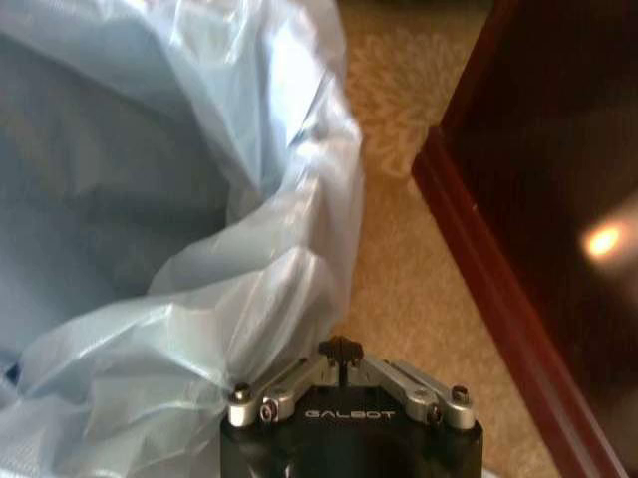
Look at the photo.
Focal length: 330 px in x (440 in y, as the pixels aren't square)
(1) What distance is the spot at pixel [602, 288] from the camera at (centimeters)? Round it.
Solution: 33
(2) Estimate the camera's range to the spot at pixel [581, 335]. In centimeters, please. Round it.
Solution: 35
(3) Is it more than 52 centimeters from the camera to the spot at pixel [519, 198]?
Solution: nope
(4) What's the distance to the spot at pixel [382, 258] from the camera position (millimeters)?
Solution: 458
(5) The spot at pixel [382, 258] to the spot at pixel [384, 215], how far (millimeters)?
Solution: 61
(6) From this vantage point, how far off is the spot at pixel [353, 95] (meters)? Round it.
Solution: 0.62
